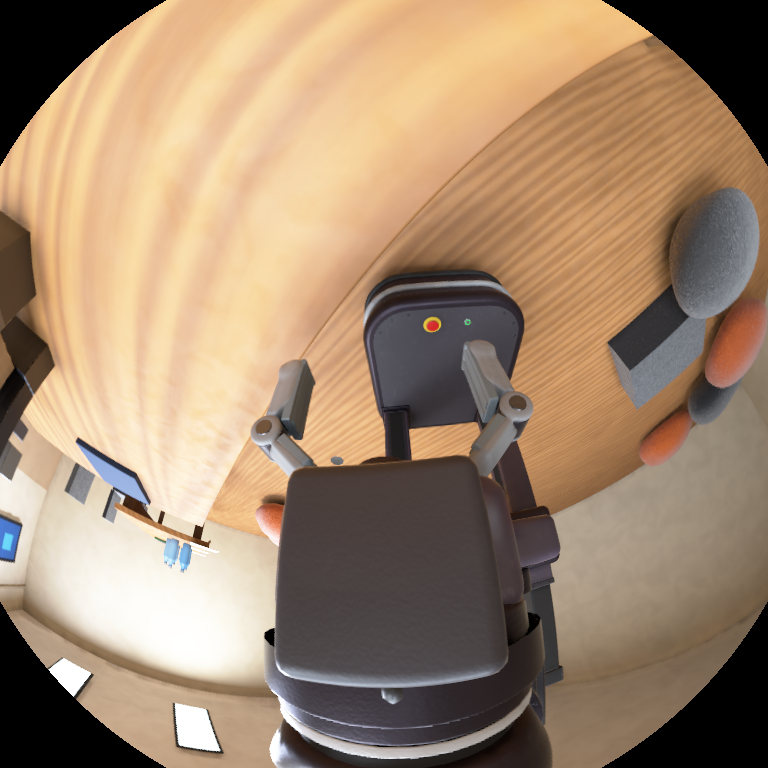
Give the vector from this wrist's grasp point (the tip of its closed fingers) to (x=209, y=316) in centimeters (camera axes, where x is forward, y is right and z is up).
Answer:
(0.9, -10.2, 2.9)

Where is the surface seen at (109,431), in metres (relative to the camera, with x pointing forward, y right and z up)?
(0.229, -0.391, -0.068)

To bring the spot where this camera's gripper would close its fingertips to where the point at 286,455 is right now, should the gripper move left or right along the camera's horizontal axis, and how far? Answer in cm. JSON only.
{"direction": "left", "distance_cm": 3.3}

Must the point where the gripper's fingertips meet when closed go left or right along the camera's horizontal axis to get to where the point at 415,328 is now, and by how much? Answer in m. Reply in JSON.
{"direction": "right", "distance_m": 0.083}

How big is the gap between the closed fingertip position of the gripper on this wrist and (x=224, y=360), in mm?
111

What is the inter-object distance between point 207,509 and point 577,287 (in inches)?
55.42

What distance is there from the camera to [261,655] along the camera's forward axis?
2.516m

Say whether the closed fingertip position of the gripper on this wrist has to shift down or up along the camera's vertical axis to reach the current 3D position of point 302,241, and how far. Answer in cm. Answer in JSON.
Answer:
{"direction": "up", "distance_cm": 5.4}

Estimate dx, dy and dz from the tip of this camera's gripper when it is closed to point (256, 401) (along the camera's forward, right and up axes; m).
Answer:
(0.062, -0.096, -0.023)

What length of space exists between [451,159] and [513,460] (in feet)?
2.671

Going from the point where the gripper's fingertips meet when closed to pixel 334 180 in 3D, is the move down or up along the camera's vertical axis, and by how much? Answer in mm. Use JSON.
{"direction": "up", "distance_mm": 73}

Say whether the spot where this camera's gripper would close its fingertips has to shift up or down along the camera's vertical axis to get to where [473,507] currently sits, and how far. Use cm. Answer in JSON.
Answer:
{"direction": "down", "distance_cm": 2.8}

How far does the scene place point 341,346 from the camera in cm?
106.8

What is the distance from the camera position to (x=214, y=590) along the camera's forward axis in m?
2.895

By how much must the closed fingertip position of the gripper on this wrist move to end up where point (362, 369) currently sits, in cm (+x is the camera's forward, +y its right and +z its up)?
(104.2, -9.5, 5.3)

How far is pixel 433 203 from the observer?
672 mm

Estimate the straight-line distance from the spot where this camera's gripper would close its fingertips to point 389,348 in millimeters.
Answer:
628

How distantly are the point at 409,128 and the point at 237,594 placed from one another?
5.487m

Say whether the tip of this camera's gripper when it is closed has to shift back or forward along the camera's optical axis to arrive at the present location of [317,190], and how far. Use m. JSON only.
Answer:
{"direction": "back", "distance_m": 0.032}

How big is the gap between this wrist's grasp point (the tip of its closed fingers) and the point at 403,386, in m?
0.735
